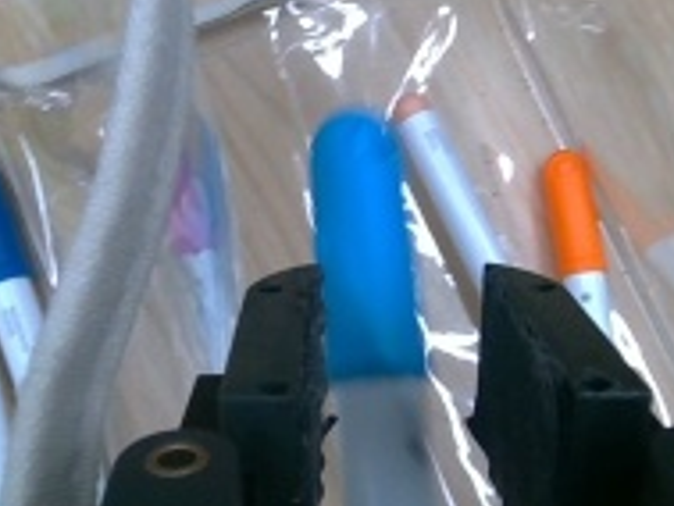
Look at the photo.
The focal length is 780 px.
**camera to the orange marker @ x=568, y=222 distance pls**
approximately 27.4 centimeters

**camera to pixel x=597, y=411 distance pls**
approximately 7.4 centimeters

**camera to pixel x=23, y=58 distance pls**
approximately 27.2 centimeters

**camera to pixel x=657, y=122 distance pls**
approximately 30.5 centimeters

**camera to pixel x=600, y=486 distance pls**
approximately 7.6 centimeters

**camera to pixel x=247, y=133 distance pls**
approximately 27.7 centimeters

